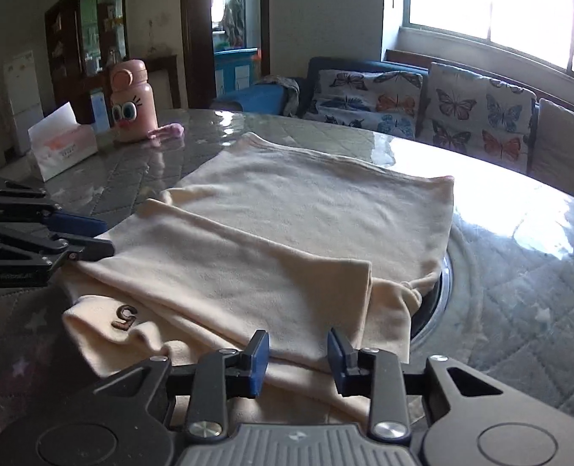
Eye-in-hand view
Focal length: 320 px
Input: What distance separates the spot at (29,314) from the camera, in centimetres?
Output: 19.2 centimetres
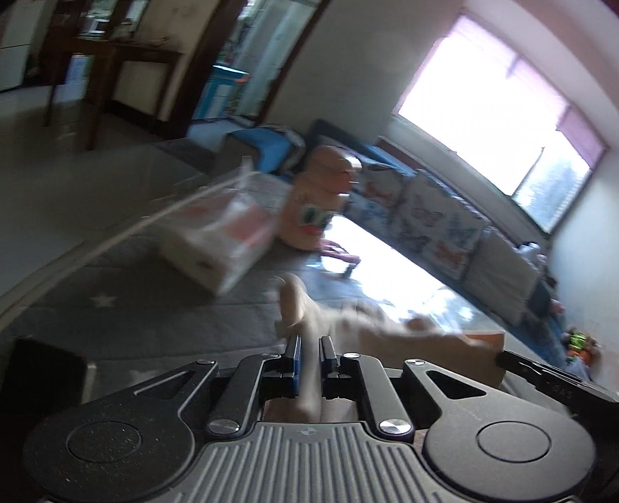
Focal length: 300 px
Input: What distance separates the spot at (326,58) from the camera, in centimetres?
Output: 171.8 centimetres
